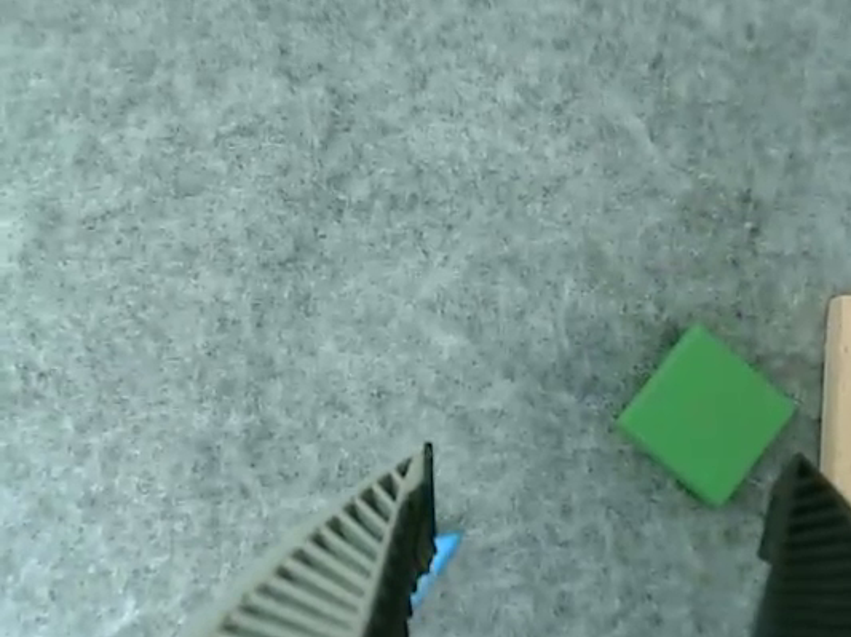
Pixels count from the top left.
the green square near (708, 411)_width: 1.3 inches
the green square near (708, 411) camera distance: 7.0 inches
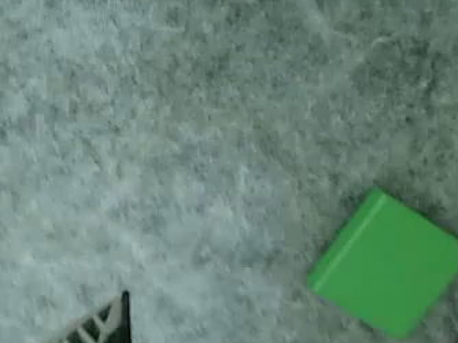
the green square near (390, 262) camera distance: 6.7 inches
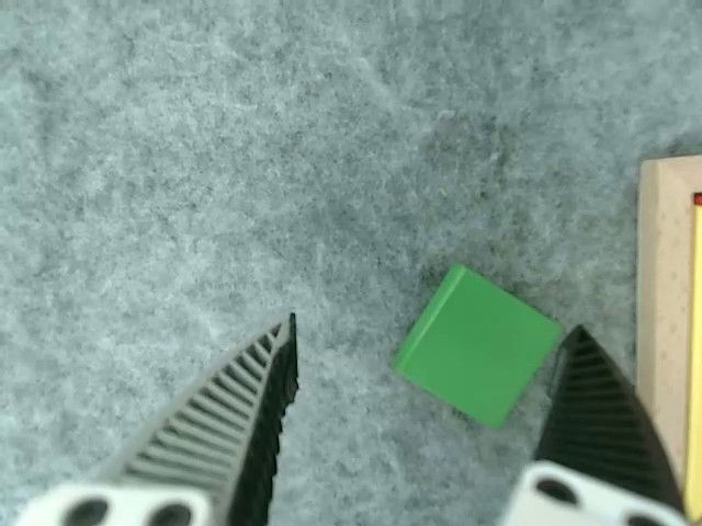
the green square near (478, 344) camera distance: 5.1 inches
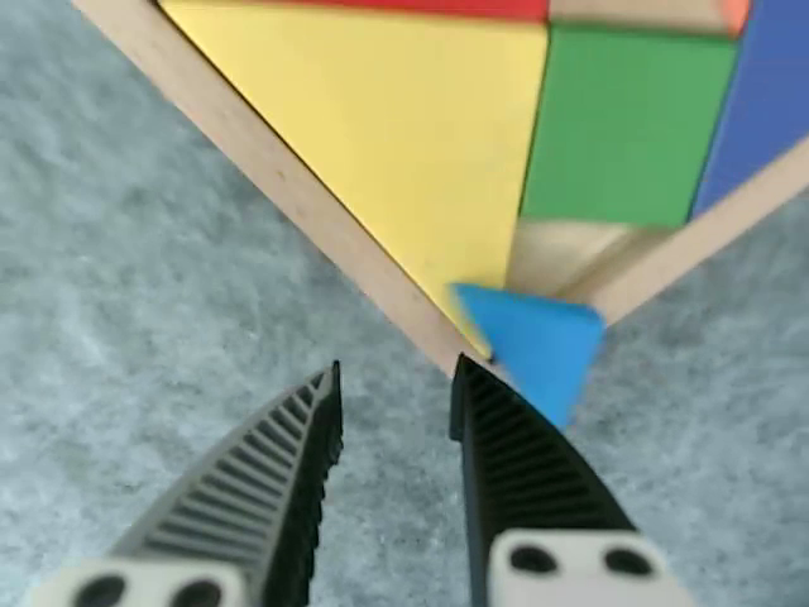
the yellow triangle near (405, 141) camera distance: 4.1 inches
